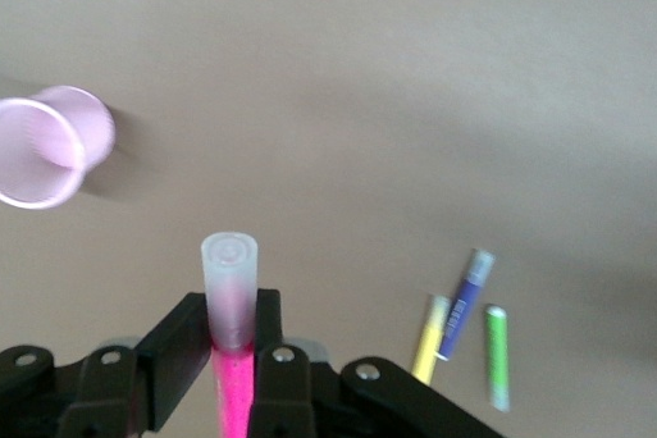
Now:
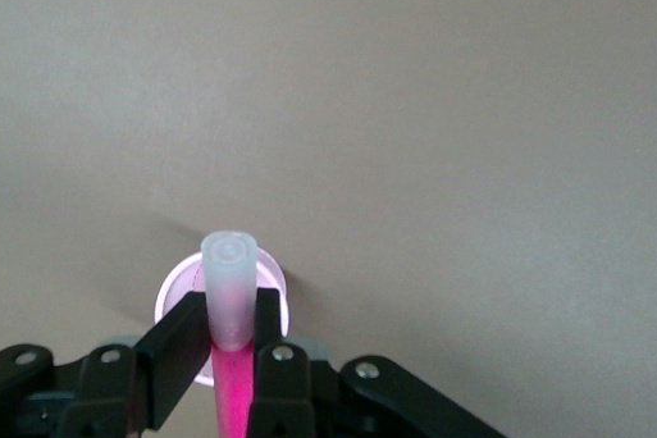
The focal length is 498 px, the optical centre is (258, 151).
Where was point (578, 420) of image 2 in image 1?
[358, 196]
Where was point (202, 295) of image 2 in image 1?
on the gripper
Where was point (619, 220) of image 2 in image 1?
[392, 30]
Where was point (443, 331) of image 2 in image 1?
[248, 142]
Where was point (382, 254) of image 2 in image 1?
[189, 85]
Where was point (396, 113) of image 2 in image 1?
out of view
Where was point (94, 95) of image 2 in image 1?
out of view
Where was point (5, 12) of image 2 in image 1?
out of view
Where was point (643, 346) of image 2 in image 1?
[409, 133]
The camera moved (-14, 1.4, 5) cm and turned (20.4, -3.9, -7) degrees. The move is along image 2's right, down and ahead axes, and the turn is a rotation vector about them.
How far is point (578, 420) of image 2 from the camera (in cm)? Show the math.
Match in image 1: (358, 196)
Lens distortion: small
Without the rotation = (358, 196) rotated by (-20.4, 3.9, 7) degrees = (388, 408)
Disparity in x = 388 - 578 = -190 px
Pixels from centre = 388 - 258 = 130 px
Depth = (focal length · move right - pixels from centre · move ahead) / disparity = (498 · (-14) - 130 · 5) / (-190) = (-6972 - 650) / (-190) = -7622 / (-190) = 40.1 cm
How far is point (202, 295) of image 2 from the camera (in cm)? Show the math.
Match in image 1: it moves with the camera, so can't triangulate
Depth by eye ≈ 15.5 cm
